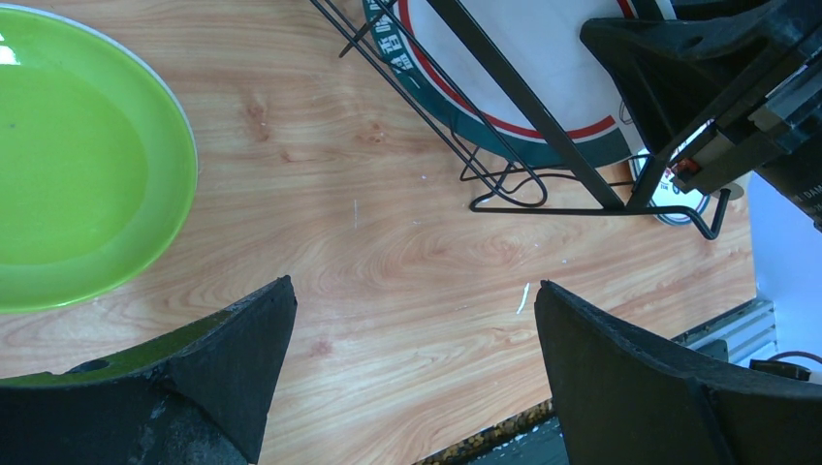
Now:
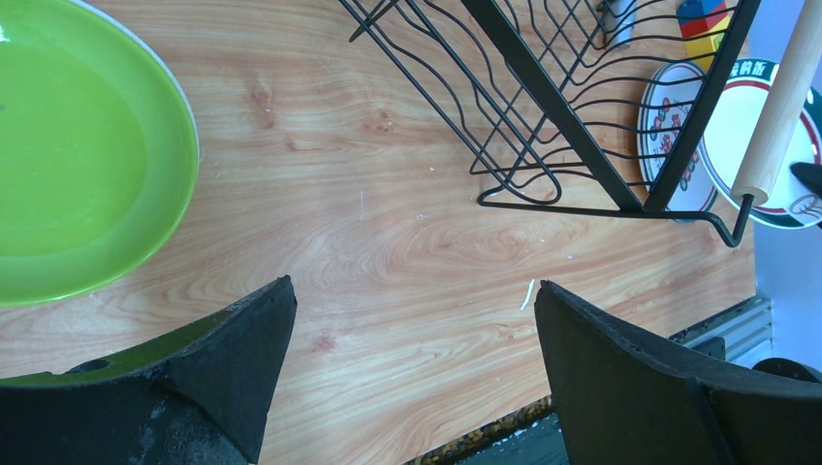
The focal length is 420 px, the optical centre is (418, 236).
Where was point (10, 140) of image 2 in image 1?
[20, 157]
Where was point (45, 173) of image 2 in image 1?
[52, 187]
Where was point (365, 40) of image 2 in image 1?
[355, 55]
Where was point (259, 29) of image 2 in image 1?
[254, 48]
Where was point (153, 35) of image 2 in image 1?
[154, 56]
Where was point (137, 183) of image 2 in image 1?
[138, 195]
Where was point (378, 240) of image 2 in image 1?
[373, 247]
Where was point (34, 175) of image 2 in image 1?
[42, 189]
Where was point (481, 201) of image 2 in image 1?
[473, 207]
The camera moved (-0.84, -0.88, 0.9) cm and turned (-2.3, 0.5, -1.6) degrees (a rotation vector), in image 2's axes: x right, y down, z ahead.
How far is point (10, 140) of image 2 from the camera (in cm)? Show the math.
Match in image 1: (20, 157)
Lens distortion: small
With the camera's turn undone = (20, 157) rotated by (2.3, -0.5, 1.6) degrees = (12, 127)
Parallax in y = 127 - 140 = -13 px
Pixels from centre = 127 - 236 = -109 px
Depth = (focal length * move down - pixels from centre * move ahead) / parallax = (420 * (-0.88) - (-109) * 0.9) / (-13) = (-369.6 - (-98.1)) / (-13) = -271.5 / (-13) = 20.9 cm
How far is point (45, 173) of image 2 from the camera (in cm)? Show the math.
Match in image 1: (52, 187)
Lens distortion: small
With the camera's turn undone = (52, 187) rotated by (2.3, -0.5, 1.6) degrees = (45, 159)
Parallax in y = 159 - 173 = -14 px
Pixels from centre = 159 - 236 = -77 px
Depth = (focal length * move down - pixels from centre * move ahead) / parallax = (420 * (-0.88) - (-77) * 0.9) / (-14) = (-369.6 - (-69.3)) / (-14) = -300.3 / (-14) = 21.4 cm
